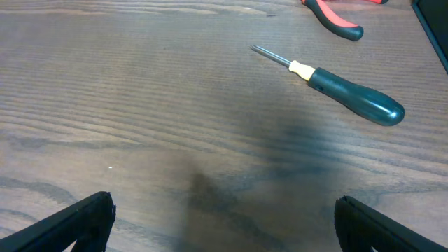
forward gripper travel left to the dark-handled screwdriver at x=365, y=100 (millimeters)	101
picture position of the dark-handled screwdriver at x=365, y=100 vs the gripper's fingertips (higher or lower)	higher
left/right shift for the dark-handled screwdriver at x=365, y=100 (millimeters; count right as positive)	+112
